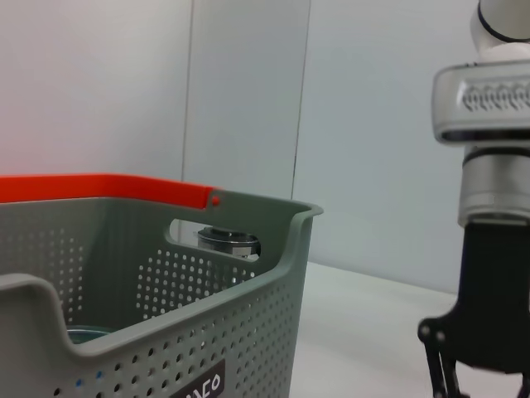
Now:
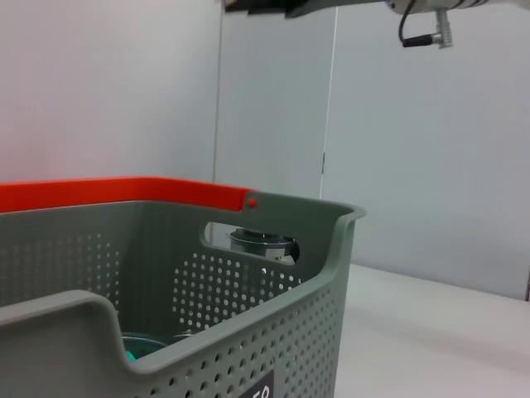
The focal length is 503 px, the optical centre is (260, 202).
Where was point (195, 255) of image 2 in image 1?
[159, 252]
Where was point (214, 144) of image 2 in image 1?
[184, 143]
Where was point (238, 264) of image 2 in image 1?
[201, 261]
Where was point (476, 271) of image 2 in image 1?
[439, 272]
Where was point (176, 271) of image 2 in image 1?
[141, 267]
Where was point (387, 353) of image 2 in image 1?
[349, 350]
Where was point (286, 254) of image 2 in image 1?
[252, 252]
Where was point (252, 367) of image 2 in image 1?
[203, 356]
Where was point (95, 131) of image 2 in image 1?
[61, 127]
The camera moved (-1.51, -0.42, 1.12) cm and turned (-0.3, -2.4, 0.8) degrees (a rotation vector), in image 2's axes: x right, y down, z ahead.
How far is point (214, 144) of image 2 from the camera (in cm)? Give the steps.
Match in image 1: (184, 143)
Lens distortion: small
Corrected for the turn = (184, 143) rotated by (0.3, 2.4, -0.8) degrees = (205, 142)
Parallax in x = 205 - 214 = -9 px, too small to triangulate
Depth by eye ≈ 68.2 cm
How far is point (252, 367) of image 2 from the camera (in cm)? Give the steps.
Match in image 1: (203, 356)
Lens distortion: small
Corrected for the turn = (203, 356) rotated by (0.3, 2.4, -0.8) degrees = (226, 353)
Parallax in x = 226 - 252 = -26 px
Pixels from centre = 226 - 260 = -34 px
Depth = (focal length × move right - pixels from centre × move ahead) / parallax = (503 × (-1.51) - (-34) × 1.12) / (-26) = (-759.53 - (-38.08)) / (-26) = -721.45 / (-26) = 27.7 cm
